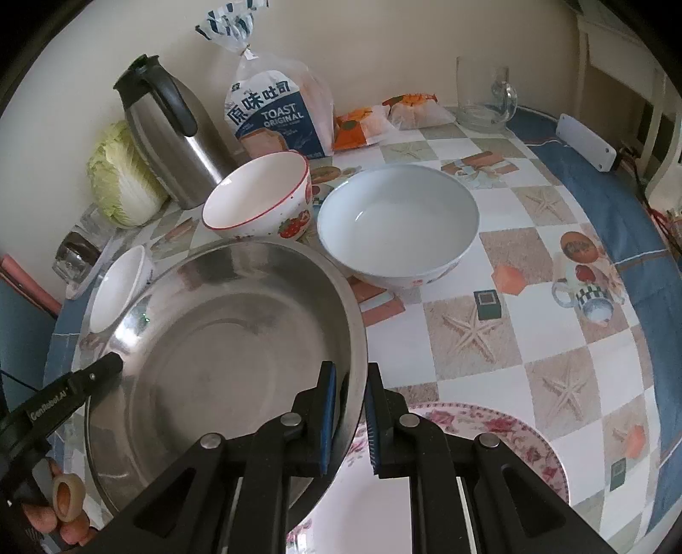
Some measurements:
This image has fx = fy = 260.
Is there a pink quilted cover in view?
no

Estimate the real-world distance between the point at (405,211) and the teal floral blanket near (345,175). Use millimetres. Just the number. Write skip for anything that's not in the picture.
skip

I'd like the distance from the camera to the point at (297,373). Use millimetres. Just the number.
156

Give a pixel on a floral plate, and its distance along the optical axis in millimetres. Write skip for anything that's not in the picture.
(503,431), 118 millimetres

